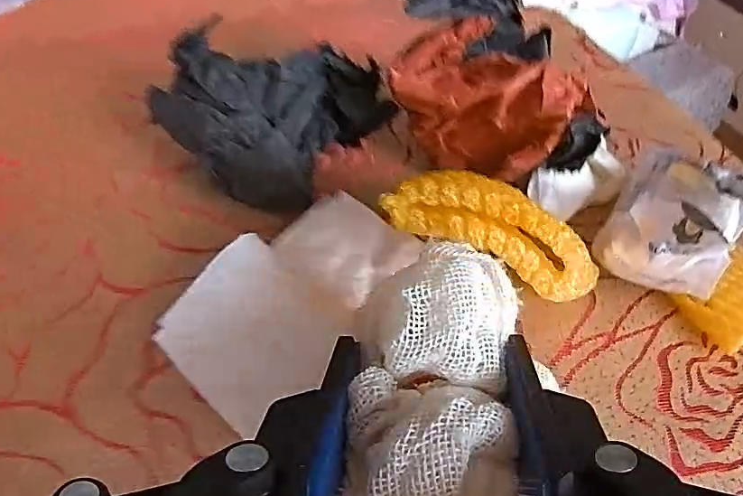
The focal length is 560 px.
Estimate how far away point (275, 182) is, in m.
0.189
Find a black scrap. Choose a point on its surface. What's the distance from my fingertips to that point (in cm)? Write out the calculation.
Where the fingertips would meet: pixel (424, 364), depth ≈ 13.1 cm
Black scrap: pixel (256, 121), depth ≈ 17.4 cm
Forward = object depth - fingertip depth = 17.4 - 13.1 = 4.3 cm
Right of the fingertips ≈ -5.5 cm
Down from the fingertips ≈ -6.7 cm
Distance = √(forward² + right² + down²) = √(4.3² + (-5.5)² + (-6.7)²) = 9.7 cm
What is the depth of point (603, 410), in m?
0.167
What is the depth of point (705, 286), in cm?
18.5
